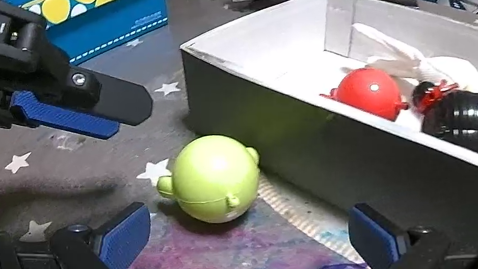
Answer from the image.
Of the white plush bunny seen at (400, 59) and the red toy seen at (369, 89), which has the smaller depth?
The red toy.
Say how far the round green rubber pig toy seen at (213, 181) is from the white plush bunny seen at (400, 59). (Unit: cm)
20.3 centimeters.
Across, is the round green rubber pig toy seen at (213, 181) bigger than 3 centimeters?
Yes.
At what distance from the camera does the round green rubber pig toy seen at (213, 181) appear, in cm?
19.2 centimeters.
